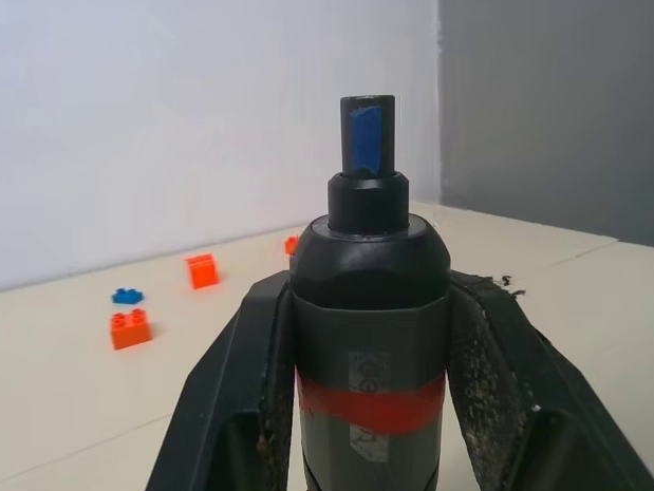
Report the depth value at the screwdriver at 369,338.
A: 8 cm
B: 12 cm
A: 8 cm

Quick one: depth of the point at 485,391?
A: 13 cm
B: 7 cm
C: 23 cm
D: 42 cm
B: 7 cm

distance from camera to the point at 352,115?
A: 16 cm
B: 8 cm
B: 8 cm

